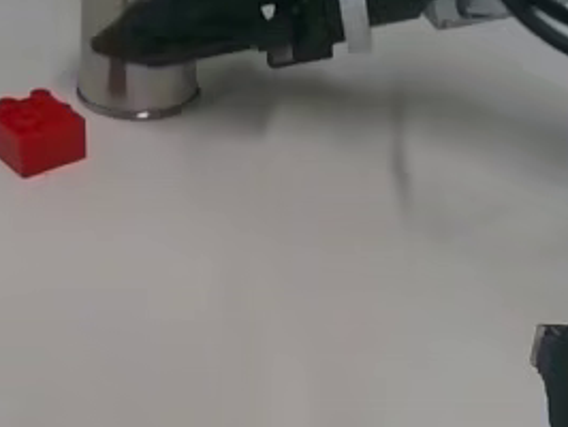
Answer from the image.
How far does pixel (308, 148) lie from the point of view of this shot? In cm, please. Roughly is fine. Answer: 39
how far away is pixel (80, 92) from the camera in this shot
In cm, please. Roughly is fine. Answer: 40
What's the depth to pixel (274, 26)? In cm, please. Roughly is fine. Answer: 36
